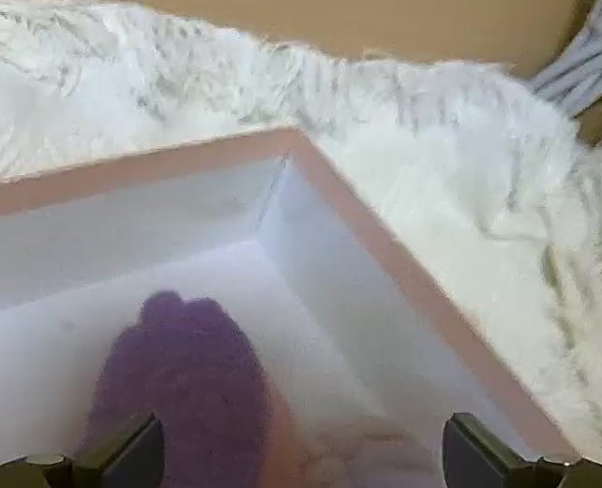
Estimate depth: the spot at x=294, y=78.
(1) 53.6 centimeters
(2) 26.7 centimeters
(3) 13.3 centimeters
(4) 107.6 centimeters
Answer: 2
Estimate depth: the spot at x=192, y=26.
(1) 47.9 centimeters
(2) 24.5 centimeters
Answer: 2
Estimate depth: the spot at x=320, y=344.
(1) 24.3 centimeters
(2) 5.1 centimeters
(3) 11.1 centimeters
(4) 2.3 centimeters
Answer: 1
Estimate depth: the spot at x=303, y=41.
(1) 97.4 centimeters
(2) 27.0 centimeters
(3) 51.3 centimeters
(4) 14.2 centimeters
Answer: 2
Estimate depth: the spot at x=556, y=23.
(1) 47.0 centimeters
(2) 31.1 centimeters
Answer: 2
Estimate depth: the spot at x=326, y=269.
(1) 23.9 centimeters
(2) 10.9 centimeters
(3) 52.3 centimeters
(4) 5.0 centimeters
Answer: 1
